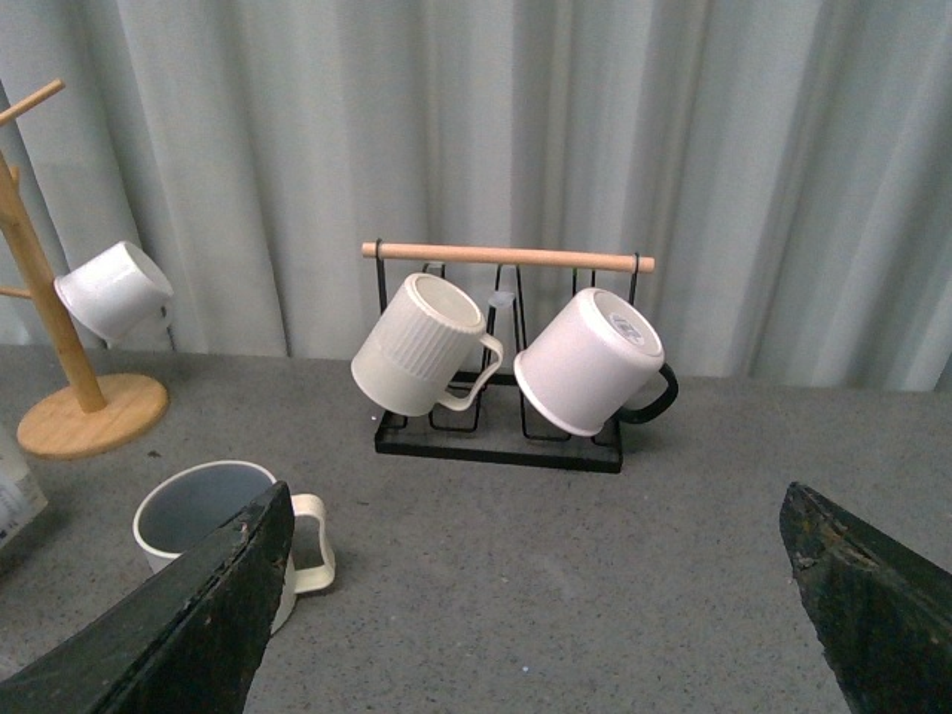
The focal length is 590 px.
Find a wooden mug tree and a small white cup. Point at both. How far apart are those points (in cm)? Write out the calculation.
Wooden mug tree: at (97, 415), depth ≈ 58.6 cm
Small white cup: at (113, 290), depth ≈ 51.8 cm
Gap across the image ≈ 13.0 cm
Depth gap = 58.6 - 51.8 = 6.8 cm
Total distance = √(gap across the image² + depth gap²) = √(13.0² + 6.8²) = 14.7 cm
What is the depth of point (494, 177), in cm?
58.5
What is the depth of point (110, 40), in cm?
55.5
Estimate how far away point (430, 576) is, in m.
0.432
